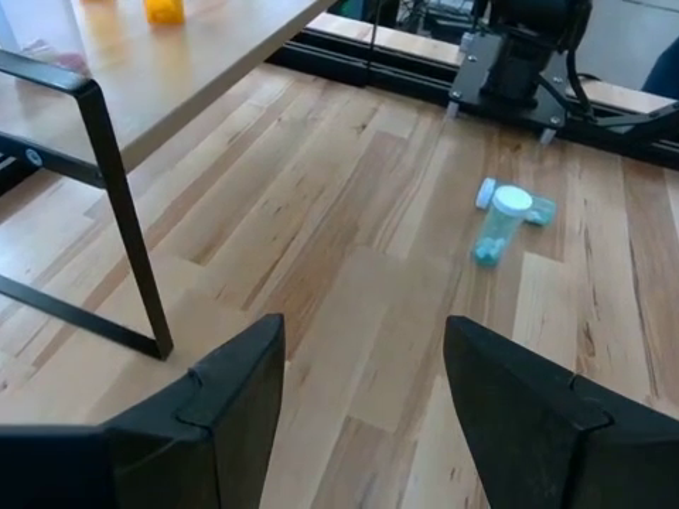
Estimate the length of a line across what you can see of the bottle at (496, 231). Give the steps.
Real size ≈ 6.6 cm
Edges: (481, 263), (518, 188)
Apparent size = √((518 - 481)² + (263 - 188)²) = 84 px
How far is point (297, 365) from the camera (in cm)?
29.1
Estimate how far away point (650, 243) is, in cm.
40.3
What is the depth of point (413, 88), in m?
0.537
